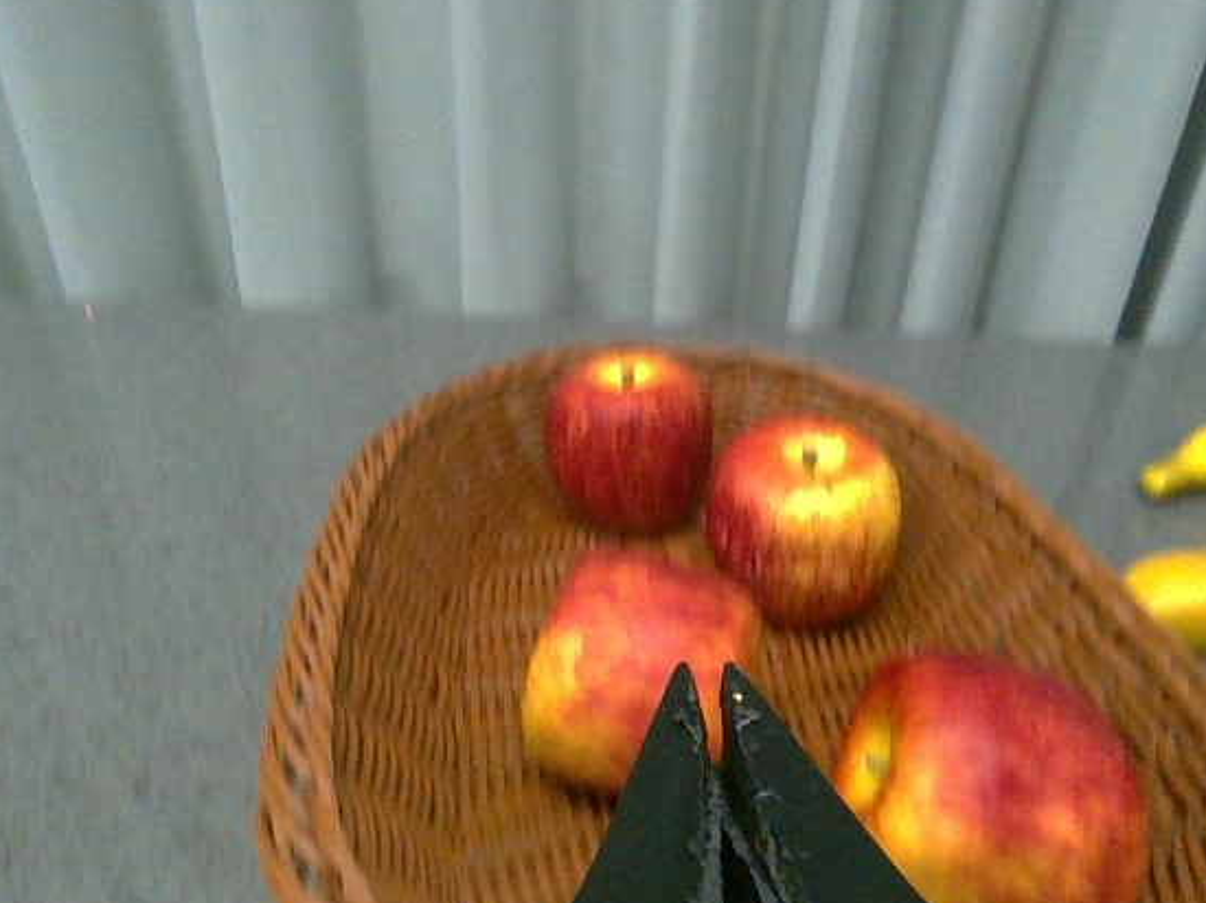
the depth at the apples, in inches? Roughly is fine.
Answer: 11
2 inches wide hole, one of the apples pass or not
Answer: Nope.
